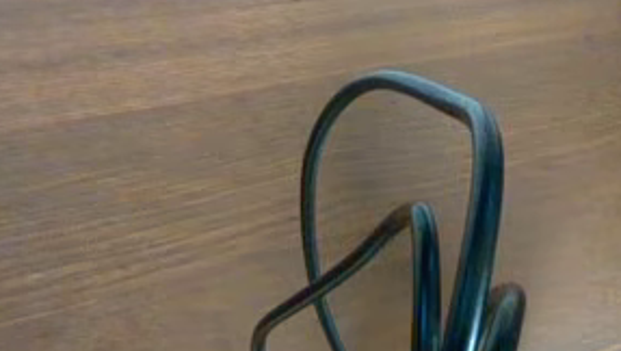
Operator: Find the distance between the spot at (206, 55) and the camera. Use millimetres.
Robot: The depth is 471 mm.
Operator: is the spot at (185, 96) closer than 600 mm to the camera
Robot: yes
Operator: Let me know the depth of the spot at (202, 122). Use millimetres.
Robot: Close to 450 mm.
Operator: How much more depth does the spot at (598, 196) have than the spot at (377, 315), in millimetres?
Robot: Roughly 80 mm.
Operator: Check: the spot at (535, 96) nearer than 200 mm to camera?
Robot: no
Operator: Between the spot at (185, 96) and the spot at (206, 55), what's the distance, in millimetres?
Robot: Roughly 34 mm.
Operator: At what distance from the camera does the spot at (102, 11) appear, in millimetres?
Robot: Its depth is about 466 mm.
